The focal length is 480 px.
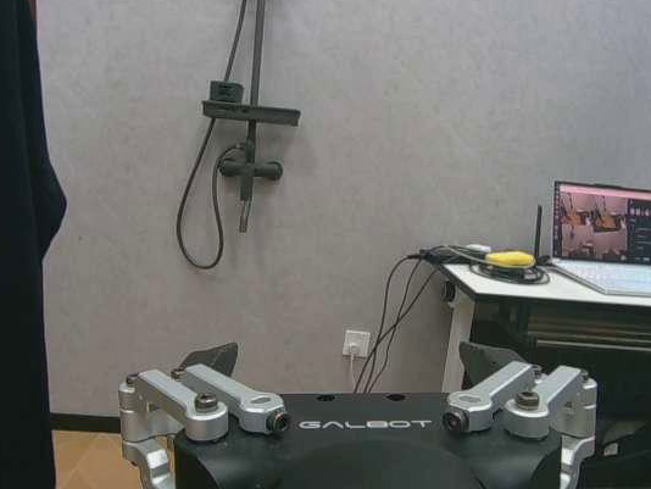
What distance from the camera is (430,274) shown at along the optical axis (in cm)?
159.1

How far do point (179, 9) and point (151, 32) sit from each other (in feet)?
0.357

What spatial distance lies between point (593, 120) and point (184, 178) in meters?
1.323

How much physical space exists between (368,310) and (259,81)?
80.9 centimetres

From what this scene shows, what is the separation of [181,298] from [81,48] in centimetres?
82.4

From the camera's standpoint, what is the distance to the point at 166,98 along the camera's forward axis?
4.804 ft

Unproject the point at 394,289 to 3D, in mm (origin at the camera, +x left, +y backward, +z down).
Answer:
(-229, -1602, 150)

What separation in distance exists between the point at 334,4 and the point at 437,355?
1.177 meters

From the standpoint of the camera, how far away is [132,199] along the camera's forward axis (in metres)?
1.518

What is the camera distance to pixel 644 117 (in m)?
1.546

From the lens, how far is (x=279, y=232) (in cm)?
155.8

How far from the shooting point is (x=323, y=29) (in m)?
1.449

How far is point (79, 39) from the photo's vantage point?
142.4 cm

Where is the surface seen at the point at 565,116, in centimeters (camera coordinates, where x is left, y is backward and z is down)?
(-77.0, -153.3, -41.2)

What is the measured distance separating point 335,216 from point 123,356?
0.854 metres

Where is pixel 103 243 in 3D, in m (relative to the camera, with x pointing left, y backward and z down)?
(0.715, -1.540, -0.004)

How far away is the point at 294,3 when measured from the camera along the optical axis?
143.1 centimetres

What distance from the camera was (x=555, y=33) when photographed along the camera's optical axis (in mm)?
1483
